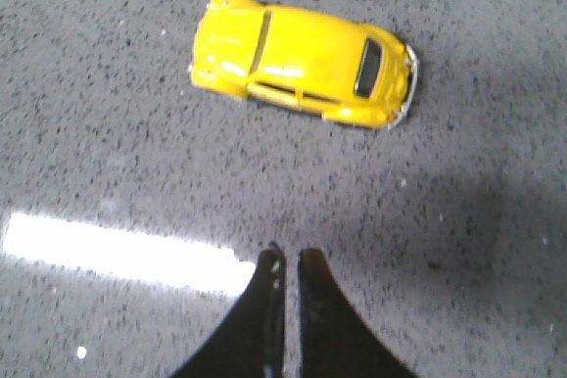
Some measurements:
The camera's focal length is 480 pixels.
* **length of the yellow beetle:** 4 inches
* **sensor-to-yellow beetle distance:** 8 inches
* **the bright glare strip located at 118,253 depth (from camera):** 10 inches
* **spatial distance the bright glare strip located at 118,253 to the yellow beetle located at 348,71:** 6 inches
